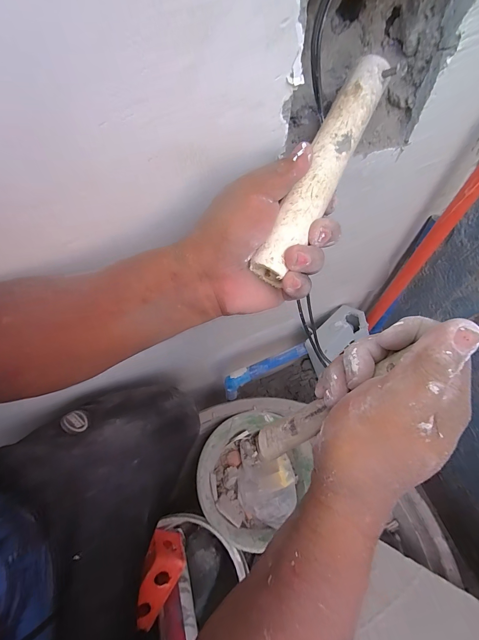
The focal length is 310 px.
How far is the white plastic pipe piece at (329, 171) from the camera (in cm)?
22.9
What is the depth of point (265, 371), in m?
0.515
